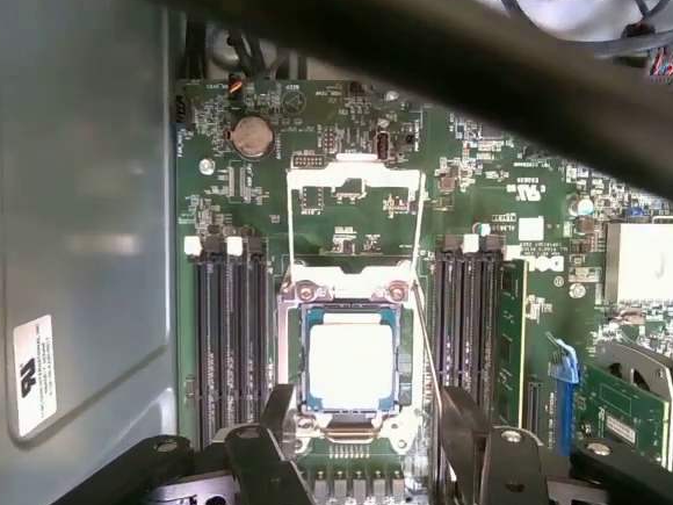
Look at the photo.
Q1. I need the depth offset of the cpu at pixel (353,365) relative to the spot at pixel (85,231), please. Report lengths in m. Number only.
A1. 0.082

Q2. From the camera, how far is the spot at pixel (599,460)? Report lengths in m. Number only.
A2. 0.094

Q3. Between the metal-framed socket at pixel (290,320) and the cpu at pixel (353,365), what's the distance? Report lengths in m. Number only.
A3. 0.039

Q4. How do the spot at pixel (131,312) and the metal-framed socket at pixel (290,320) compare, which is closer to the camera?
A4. spot at pixel (131,312)

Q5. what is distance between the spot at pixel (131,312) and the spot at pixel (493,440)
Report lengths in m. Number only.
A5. 0.149

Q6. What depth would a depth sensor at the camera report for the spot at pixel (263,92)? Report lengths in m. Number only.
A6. 0.232

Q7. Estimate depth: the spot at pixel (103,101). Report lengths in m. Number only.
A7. 0.162

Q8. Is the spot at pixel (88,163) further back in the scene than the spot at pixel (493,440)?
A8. yes

